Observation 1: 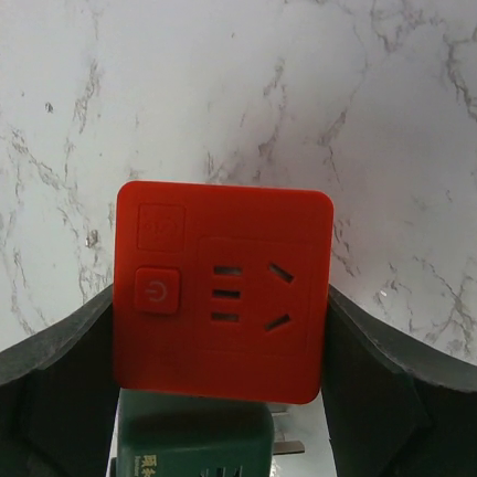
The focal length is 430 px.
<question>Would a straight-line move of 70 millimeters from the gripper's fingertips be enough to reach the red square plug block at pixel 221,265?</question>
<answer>yes</answer>
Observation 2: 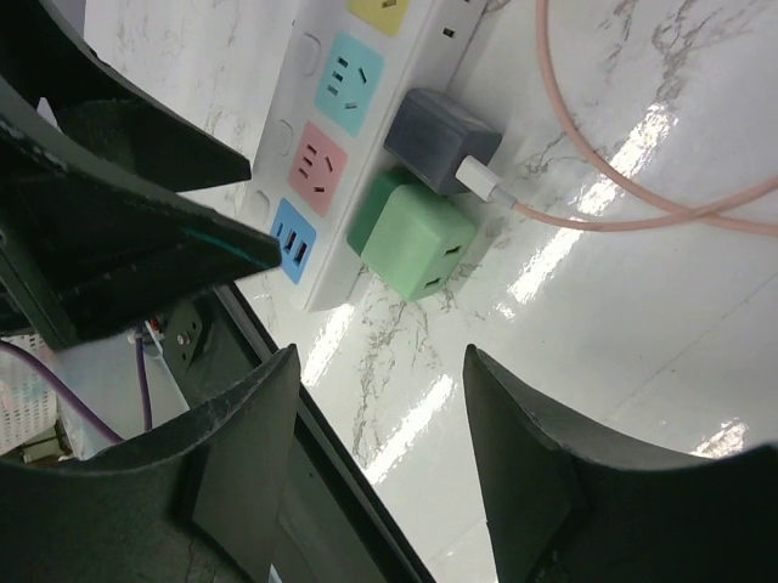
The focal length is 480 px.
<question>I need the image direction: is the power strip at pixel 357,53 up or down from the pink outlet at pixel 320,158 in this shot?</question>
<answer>up</answer>
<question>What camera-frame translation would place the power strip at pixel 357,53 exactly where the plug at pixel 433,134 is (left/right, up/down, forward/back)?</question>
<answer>29 millimeters to the right, 39 millimeters down, 18 millimeters back</answer>
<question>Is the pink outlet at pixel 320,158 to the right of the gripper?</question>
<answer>no</answer>
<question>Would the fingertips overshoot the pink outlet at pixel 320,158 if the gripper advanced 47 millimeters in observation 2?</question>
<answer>no</answer>
